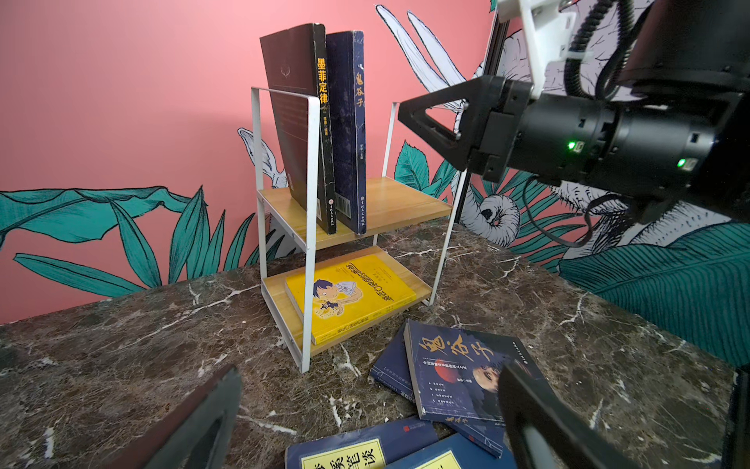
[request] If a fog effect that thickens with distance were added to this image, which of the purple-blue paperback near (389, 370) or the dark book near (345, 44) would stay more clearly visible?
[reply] the dark book
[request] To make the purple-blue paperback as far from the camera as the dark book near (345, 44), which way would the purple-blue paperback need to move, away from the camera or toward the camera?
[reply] toward the camera
